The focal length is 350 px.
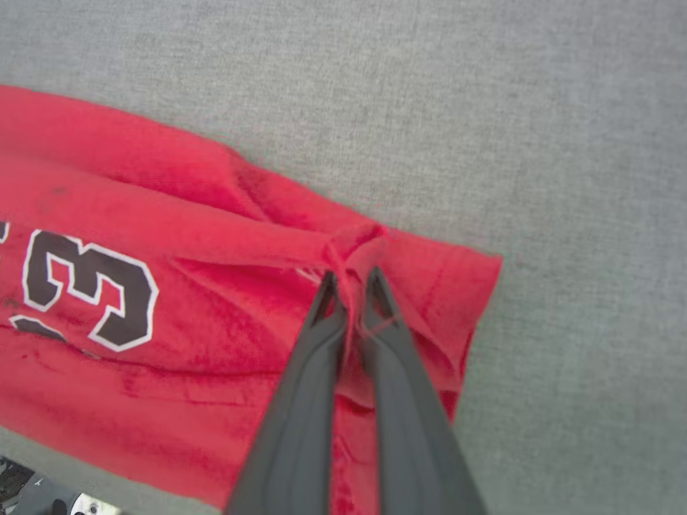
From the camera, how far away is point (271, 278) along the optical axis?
145 mm

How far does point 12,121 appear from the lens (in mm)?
181

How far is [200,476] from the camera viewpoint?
14.7cm

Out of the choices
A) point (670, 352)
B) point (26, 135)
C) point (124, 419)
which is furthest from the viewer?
point (26, 135)

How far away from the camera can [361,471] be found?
4.91 inches

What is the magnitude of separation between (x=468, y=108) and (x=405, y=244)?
6.4 centimetres

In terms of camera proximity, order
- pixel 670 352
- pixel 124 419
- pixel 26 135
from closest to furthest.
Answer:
1. pixel 670 352
2. pixel 124 419
3. pixel 26 135

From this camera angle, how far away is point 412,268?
13.3 centimetres

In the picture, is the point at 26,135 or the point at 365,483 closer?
the point at 365,483

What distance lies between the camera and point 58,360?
0.541 feet

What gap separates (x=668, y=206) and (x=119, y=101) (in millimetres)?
247

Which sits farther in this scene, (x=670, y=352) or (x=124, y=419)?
(x=124, y=419)

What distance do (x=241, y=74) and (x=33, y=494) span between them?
546 millimetres

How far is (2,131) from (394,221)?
0.698ft

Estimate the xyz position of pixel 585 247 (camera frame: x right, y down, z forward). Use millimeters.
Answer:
(93, -4, 132)

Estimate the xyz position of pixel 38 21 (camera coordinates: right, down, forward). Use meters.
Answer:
(-0.175, -0.135, 0.191)

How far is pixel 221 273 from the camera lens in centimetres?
14.7

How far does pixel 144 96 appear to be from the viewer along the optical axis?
0.555 feet

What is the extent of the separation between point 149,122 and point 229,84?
0.136 ft

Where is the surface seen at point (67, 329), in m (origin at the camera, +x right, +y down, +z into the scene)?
(-0.133, 0.035, 0.168)

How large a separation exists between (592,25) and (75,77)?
0.817 feet

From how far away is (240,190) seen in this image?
144mm

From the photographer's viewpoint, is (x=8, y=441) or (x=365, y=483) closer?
(x=365, y=483)
